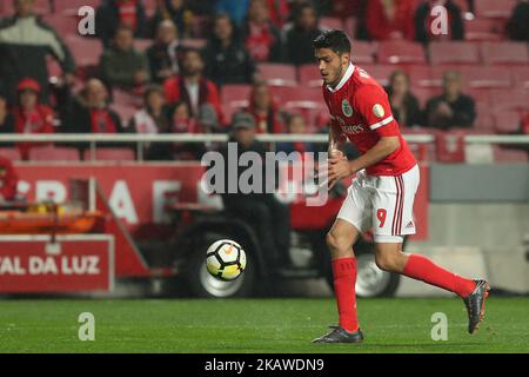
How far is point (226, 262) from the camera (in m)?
11.26
